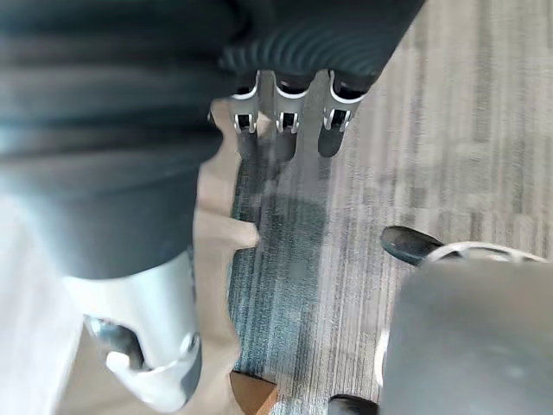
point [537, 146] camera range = 19 inches
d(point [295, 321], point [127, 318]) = 23 inches
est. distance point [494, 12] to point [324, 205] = 21 inches
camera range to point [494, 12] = 21 inches
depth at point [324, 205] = 24 inches
